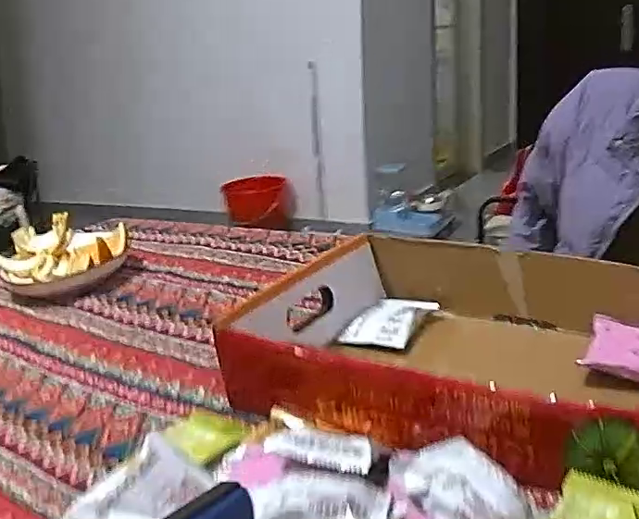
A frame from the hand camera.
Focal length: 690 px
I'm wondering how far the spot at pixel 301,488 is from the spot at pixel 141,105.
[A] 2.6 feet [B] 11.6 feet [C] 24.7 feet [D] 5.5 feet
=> B
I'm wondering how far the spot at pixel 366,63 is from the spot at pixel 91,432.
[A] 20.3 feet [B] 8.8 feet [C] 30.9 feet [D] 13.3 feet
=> B
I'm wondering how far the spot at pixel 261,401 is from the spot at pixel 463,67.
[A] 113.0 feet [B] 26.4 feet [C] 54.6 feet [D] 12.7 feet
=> D
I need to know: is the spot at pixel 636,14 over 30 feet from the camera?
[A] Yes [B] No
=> B
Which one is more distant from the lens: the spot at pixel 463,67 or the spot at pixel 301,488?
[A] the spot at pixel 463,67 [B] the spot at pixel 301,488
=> A
